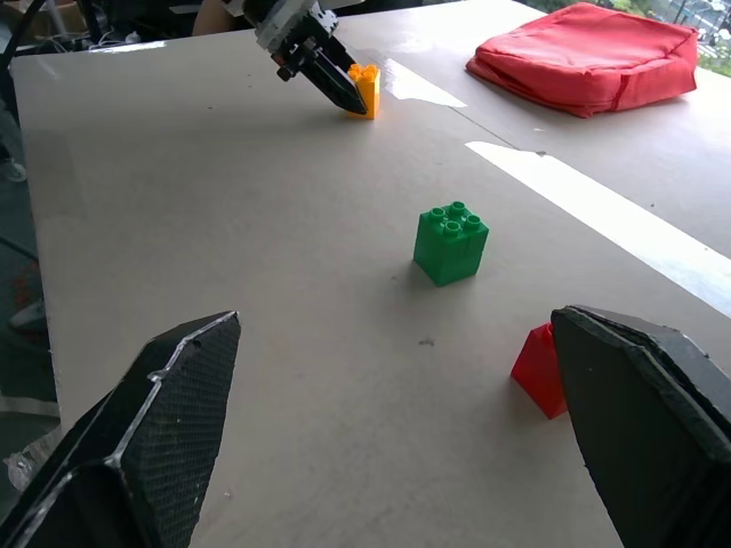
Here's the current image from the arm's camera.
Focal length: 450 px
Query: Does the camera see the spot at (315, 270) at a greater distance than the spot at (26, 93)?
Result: nope
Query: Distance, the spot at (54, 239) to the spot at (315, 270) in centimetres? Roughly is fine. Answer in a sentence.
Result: I get 18cm.
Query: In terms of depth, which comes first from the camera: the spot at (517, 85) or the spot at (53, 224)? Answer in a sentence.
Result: The spot at (53, 224) is nearer the lens.
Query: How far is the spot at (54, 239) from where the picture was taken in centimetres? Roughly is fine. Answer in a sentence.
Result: It's roughly 31cm from the lens.
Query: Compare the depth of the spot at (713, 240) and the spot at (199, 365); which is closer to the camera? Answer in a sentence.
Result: It looks like the spot at (199, 365) is nearer.
